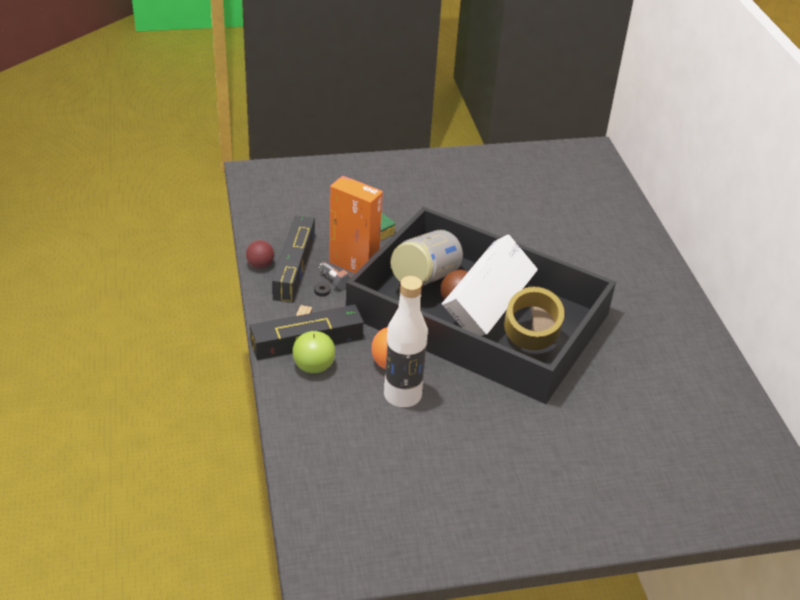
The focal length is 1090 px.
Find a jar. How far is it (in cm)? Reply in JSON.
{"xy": [427, 257], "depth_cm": 184.0}
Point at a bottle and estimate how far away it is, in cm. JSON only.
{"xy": [406, 348], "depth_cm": 164.0}
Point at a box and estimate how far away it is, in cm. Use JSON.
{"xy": [293, 259], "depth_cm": 191.4}
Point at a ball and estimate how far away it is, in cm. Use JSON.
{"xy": [260, 254], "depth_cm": 192.7}
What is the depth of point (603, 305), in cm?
184.8
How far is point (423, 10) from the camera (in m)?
3.162
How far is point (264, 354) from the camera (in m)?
1.781
